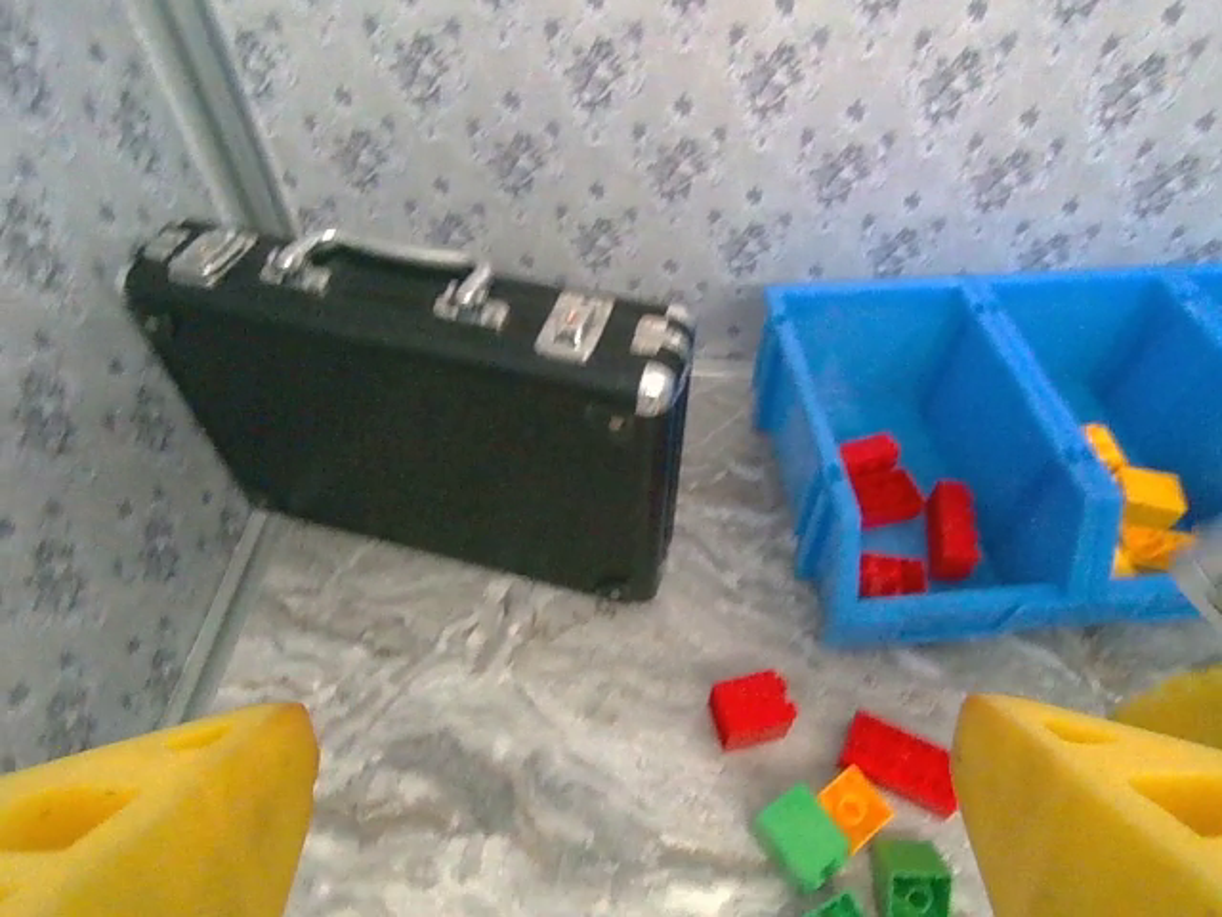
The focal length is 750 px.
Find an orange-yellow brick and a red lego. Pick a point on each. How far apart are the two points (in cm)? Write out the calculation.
Orange-yellow brick: pixel (860, 810), depth ≈ 39.9 cm
Red lego: pixel (902, 763), depth ≈ 41.5 cm
Offset across the image ≈ 3.4 cm
Depth offset = 41.5 - 39.9 = 1.6 cm
Distance = sqrt(offset across the image^2 + depth offset^2) = sqrt(3.4^2 + 1.6^2) = 3.8 cm
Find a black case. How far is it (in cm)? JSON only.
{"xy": [392, 392], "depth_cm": 37.9}
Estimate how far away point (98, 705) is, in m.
0.437
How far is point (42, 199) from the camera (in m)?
0.379
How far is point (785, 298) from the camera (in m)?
0.529
